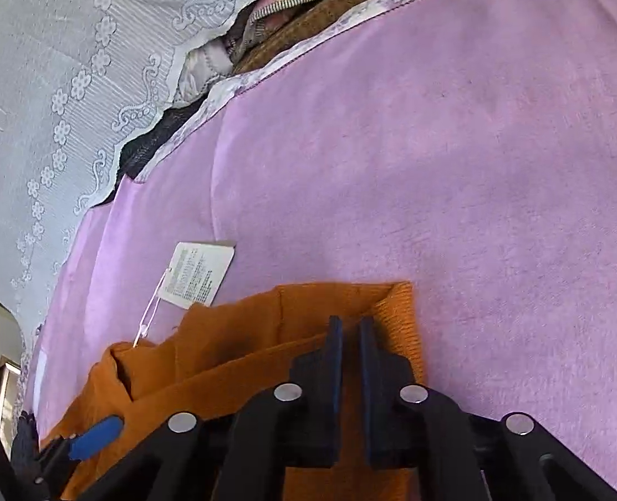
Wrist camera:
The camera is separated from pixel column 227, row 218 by 21cm.
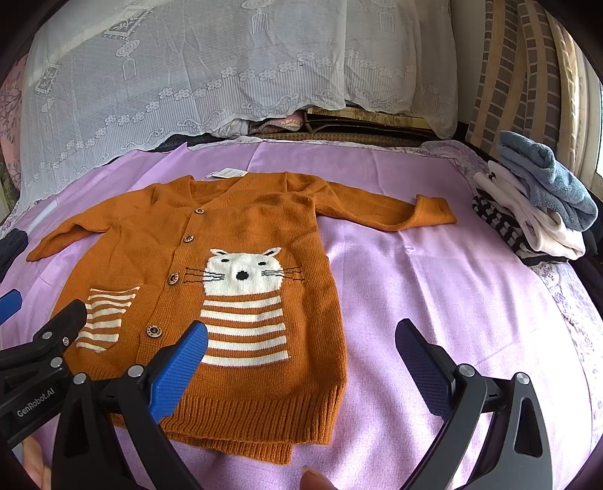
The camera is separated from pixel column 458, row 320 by 17cm.
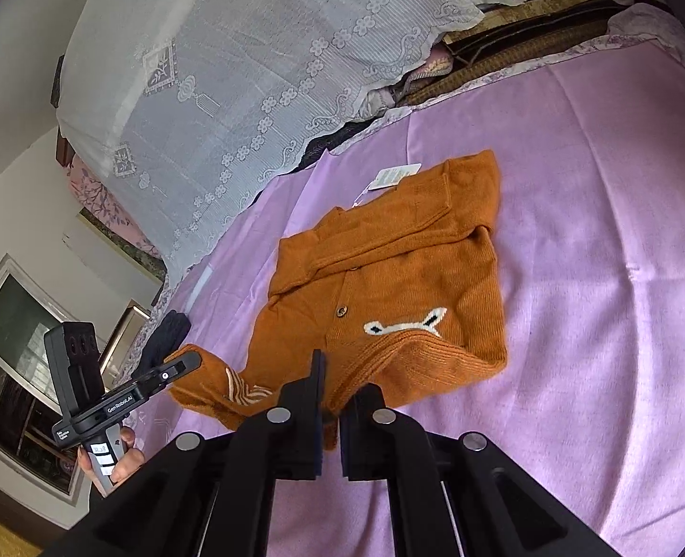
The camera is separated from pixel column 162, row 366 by 23cm.
